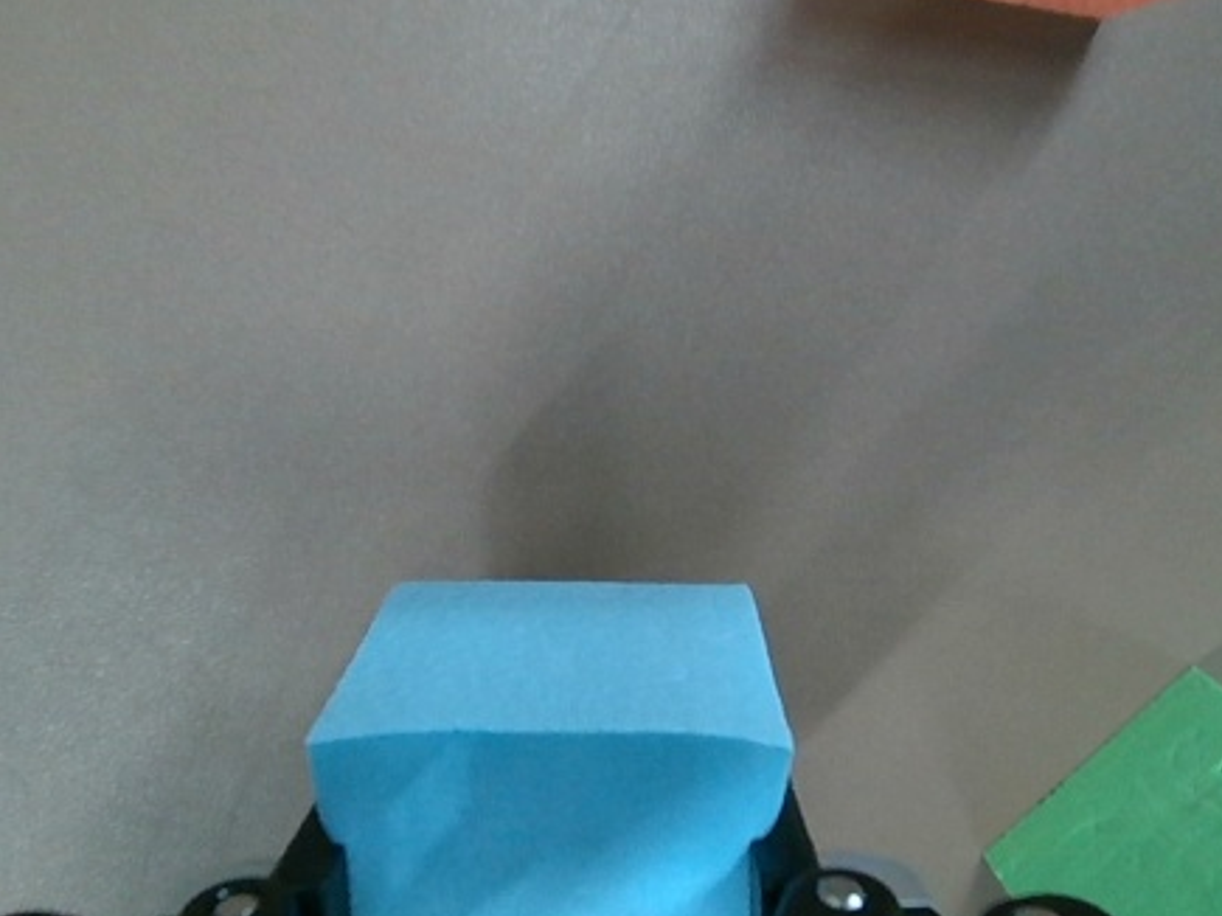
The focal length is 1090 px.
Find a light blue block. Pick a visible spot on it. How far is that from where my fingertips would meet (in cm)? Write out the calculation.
Where the fingertips would meet: pixel (561, 796), depth ≈ 16.4 cm
Light blue block: pixel (549, 762), depth ≈ 12.3 cm
Forward = object depth - fingertip depth = 12.3 - 16.4 = -4.1 cm
Right of the fingertips ≈ 0.1 cm
Down from the fingertips ≈ -1.9 cm
Straight-line distance = √(forward² + right² + down²) = √((-4.1)² + 0.1² + (-1.9)²) = 4.5 cm
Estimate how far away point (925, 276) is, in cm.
20.8
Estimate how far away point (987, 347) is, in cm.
21.1
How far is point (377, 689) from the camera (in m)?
0.132
